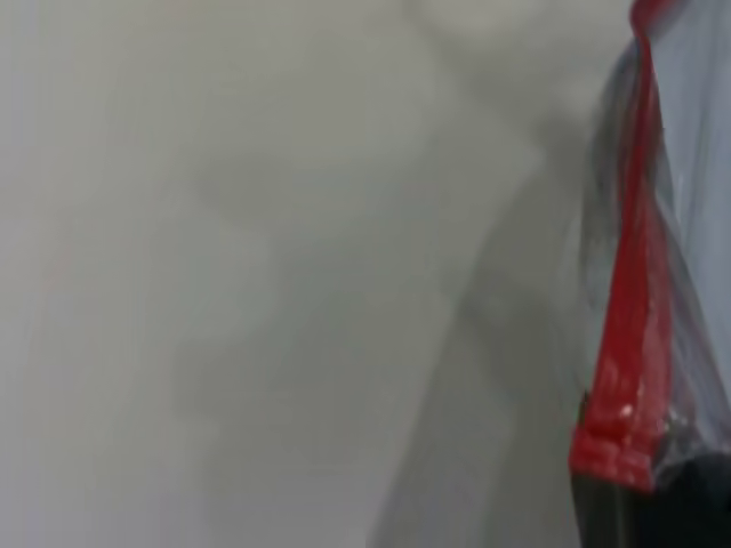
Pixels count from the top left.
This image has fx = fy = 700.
The camera is separated from the surface at (2,137) by 288 millimeters.
The camera is separated from the surface at (5,186) by 278 millimeters.
From the surface at (2,137) to the surface at (5,186) it is 25 millimeters.
